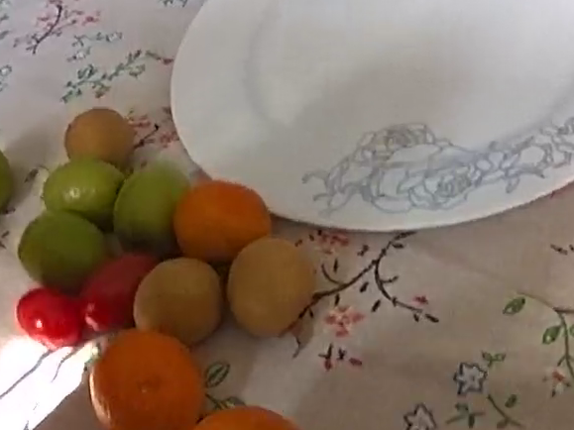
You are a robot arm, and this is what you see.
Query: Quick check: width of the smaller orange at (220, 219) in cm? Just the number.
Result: 3.0
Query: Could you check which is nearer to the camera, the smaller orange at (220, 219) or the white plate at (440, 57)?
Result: smaller orange
